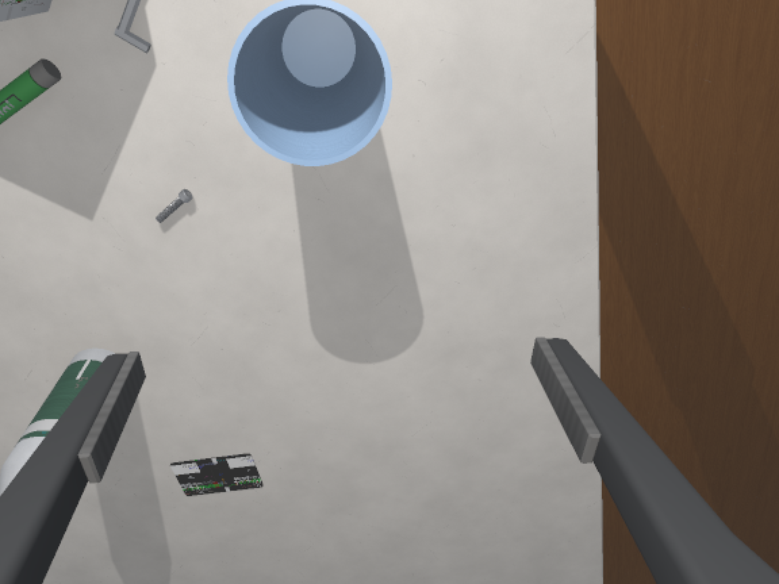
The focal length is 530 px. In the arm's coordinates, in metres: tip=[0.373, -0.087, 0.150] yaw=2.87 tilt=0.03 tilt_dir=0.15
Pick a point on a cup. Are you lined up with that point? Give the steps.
Cup: pixel (310, 81)
Spot straight below the gripper: (340, 136)
Offset right in the image ≈ -0.019 m
Offset up in the image ≈ 0.009 m
Image right, in the arm's axes = (cos(yaw), sin(yaw)) = (cos(2.87), sin(2.87)) = (-0.963, 0.268)
Image up, in the arm's axes = (-sin(yaw), cos(yaw)) = (-0.268, -0.963)
Move = offset right * image right + offset up * image up = -0.019 * (-0.963, 0.268) + 0.009 * (-0.268, -0.963) = (0.016, -0.014) m
Goal = tip + move = (0.373, -0.087) + (0.016, -0.014) = (0.389, -0.101) m
Distance to move = sqrt(0.016^2 + (-0.014)^2) = 0.021 m
Lined up (within 0.02 m)? 0.021 >= 0.02, so no
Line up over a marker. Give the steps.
Marker: pixel (3, 104)
Spot straight below the gripper: (340, 136)
Offset right in the image ≈ -0.217 m
Offset up in the image ≈ 0.001 m
Image right, in the arm's axes = (cos(yaw), sin(yaw)) = (cos(2.87), sin(2.87)) = (-0.963, 0.268)
Image up, in the arm's axes = (-sin(yaw), cos(yaw)) = (-0.268, -0.963)
Move = offset right * image right + offset up * image up = -0.217 * (-0.963, 0.268) + 0.001 * (-0.268, -0.963) = (0.209, -0.059) m
Goal = tip + move = (0.373, -0.087) + (0.209, -0.059) = (0.582, -0.146) m
Distance to move = sqrt(0.209^2 + (-0.059)^2) = 0.217 m
Lined up already (within 0.02 m)? 0.217 >= 0.02, so no
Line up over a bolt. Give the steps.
Bolt: pixel (175, 204)
Spot straight below the gripper: (340, 136)
Offset right in the image ≈ -0.122 m
Offset up in the image ≈ -0.076 m
Image right, in the arm's axes = (cos(yaw), sin(yaw)) = (cos(2.87), sin(2.87)) = (-0.963, 0.268)
Image up, in the arm's axes = (-sin(yaw), cos(yaw)) = (-0.268, -0.963)
Move = offset right * image right + offset up * image up = -0.122 * (-0.963, 0.268) + (-0.076) * (-0.268, -0.963) = (0.138, 0.040) m
Goal = tip + move = (0.373, -0.087) + (0.138, 0.040) = (0.511, -0.047) m
Distance to move = sqrt(0.138^2 + 0.040^2) = 0.144 m
Lined up already (within 0.02 m)? 0.144 >= 0.02, so no
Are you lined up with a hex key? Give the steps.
Hex key: pixel (134, 4)
Spot straight below the gripper: (340, 136)
Offset right in the image ≈ -0.124 m
Offset up in the image ≈ 0.057 m
Image right, in the arm's axes = (cos(yaw), sin(yaw)) = (cos(2.87), sin(2.87)) = (-0.963, 0.268)
Image up, in the arm's axes = (-sin(yaw), cos(yaw)) = (-0.268, -0.963)
Move = offset right * image right + offset up * image up = -0.124 * (-0.963, 0.268) + 0.057 * (-0.268, -0.963) = (0.104, -0.088) m
Goal = tip + move = (0.373, -0.087) + (0.104, -0.088) = (0.477, -0.175) m
Distance to move = sqrt(0.104^2 + (-0.088)^2) = 0.136 m
Lined up (within 0.02 m)? 0.136 >= 0.02, so no
